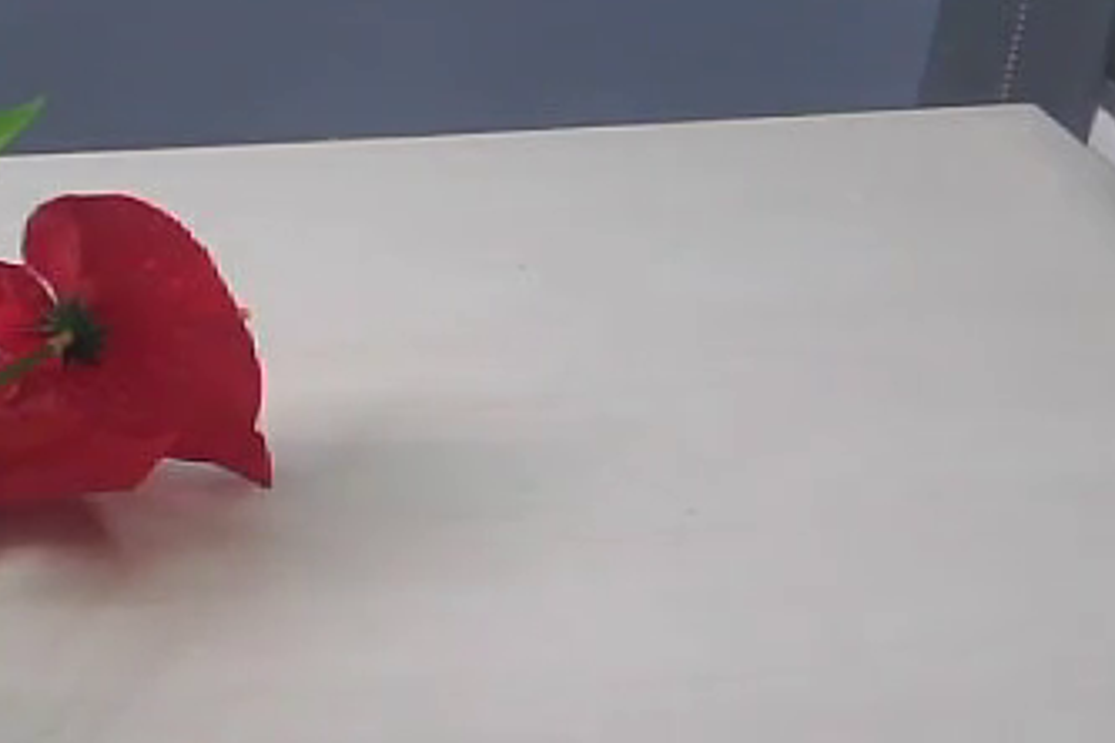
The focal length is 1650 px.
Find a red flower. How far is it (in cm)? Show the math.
Position in the image: (152, 376)
Edge pixels: (24, 232), (47, 499)
Apparent size = √((47 − 24)² + (499 − 232)²) = 268 px
Real size ≈ 6.9 cm
Depth = focal length × real size / apparent size = 1650 × 6.9 / 268 = 42.5 cm
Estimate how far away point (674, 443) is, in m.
0.477
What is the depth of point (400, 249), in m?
0.584
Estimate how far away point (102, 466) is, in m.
0.427
